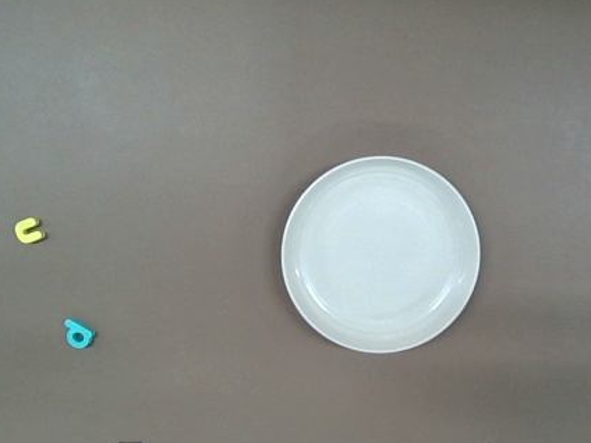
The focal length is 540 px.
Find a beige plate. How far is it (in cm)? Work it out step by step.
Location: (381, 254)
Opposite edges: (280, 254), (480, 254)
Size in pixels = 480 − 280 = 200 px
True size ≈ 19.9 cm
Distance from the camera = focal length × true size ÷ size in pixels = 540 × 19.9 ÷ 200 = 53.7 cm
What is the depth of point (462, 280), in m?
0.549
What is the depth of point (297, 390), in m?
0.585
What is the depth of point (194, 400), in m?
0.586
